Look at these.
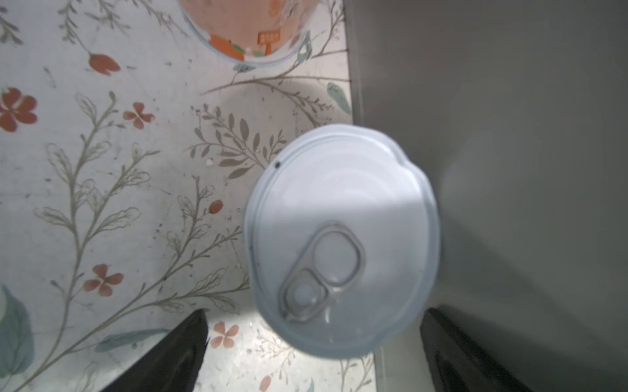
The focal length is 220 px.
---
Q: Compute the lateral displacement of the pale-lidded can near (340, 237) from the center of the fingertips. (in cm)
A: Best guess: 1.0cm to the right.
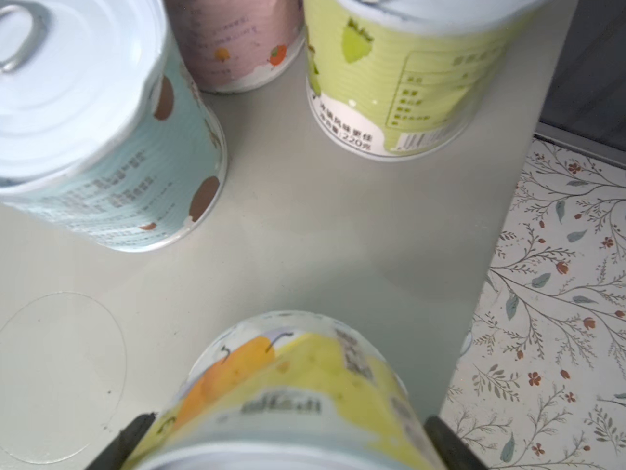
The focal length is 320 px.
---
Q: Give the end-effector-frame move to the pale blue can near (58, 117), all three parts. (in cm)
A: It's 5.8cm to the left, 7.8cm up and 2.9cm forward.
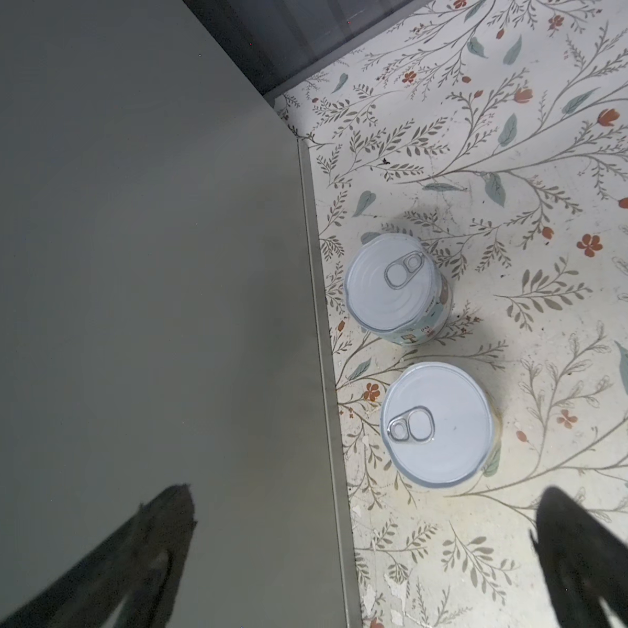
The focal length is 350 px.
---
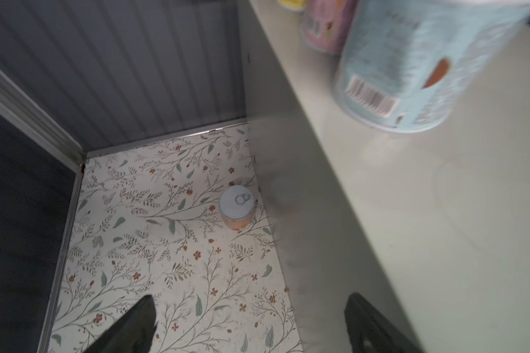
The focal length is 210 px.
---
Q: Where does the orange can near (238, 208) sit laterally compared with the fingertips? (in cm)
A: Close to 2.0cm to the left.
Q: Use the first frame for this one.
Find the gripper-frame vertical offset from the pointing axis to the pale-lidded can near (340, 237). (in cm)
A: Just 4.2cm up.
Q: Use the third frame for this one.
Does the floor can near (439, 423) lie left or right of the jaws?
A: Right.
